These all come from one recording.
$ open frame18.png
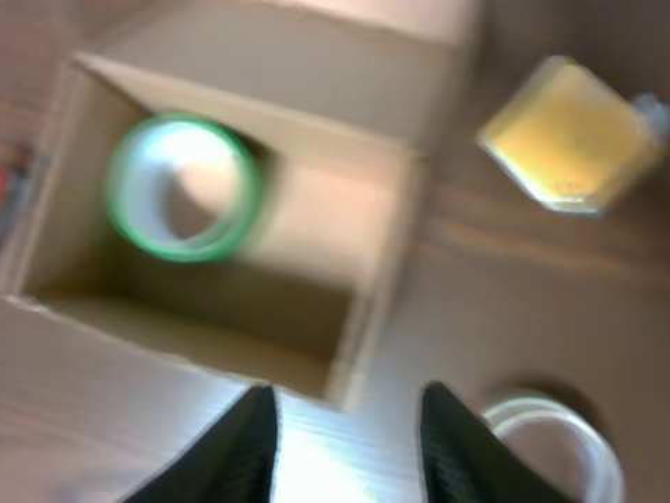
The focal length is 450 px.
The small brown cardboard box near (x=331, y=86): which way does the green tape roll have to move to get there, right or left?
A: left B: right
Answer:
B: right
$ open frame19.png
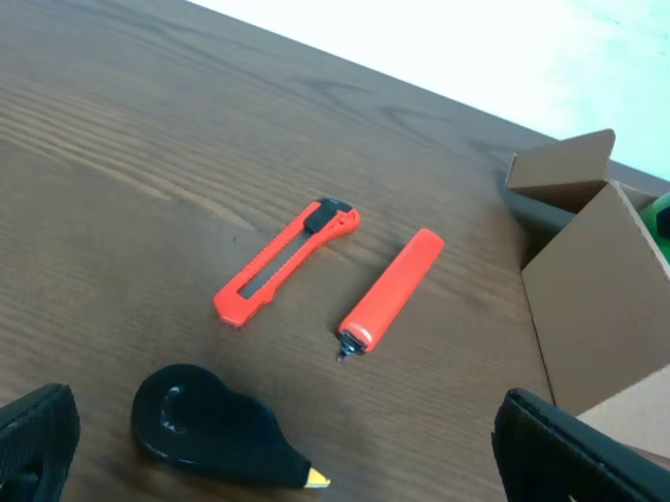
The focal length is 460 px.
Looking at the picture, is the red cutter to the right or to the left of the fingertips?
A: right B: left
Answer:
A: right
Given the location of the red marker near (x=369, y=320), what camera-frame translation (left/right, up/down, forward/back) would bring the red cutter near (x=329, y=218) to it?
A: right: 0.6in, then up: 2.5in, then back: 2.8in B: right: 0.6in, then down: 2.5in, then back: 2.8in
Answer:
B: right: 0.6in, then down: 2.5in, then back: 2.8in
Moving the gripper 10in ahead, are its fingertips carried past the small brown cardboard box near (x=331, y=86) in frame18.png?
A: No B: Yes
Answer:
B: Yes
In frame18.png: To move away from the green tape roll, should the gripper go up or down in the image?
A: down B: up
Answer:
A: down
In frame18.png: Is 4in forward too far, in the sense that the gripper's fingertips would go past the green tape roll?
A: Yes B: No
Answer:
B: No
